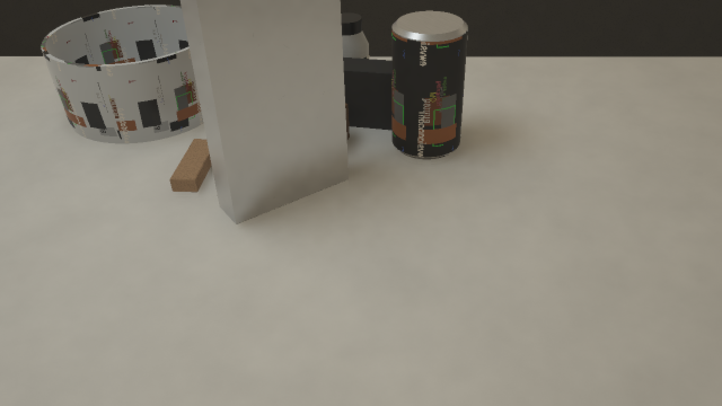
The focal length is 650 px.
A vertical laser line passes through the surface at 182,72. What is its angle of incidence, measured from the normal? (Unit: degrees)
89
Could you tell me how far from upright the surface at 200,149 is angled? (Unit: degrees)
90
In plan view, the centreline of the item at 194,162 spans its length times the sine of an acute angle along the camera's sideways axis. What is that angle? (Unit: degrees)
6
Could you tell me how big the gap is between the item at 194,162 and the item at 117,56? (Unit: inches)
1.6
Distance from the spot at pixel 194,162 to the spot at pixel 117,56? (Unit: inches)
9.9
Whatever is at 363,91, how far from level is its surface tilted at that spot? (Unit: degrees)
90
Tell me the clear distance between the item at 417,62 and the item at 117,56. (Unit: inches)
7.7
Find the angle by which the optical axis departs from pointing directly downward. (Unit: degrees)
55
